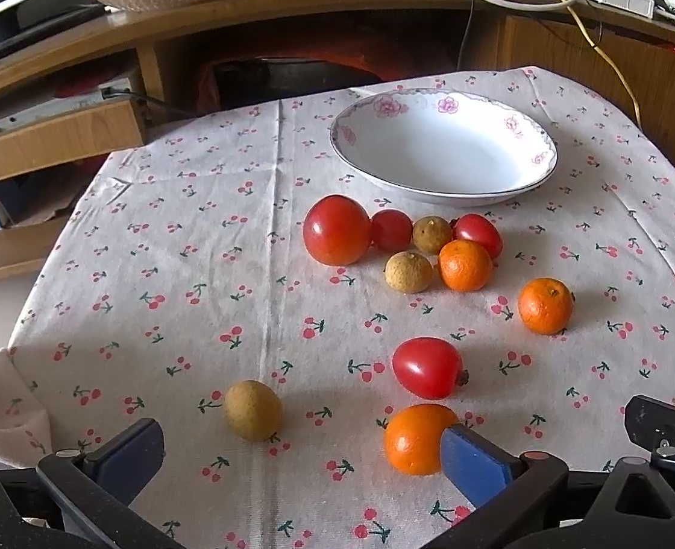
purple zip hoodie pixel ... Can't see any purple zip hoodie.
nearer of the point at (134, 140) and the big tomato ... big tomato
lone brown fruit (x, y) ... (252, 409)
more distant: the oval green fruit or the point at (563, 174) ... No oval green fruit in view.
small orange pixel ... (465, 266)
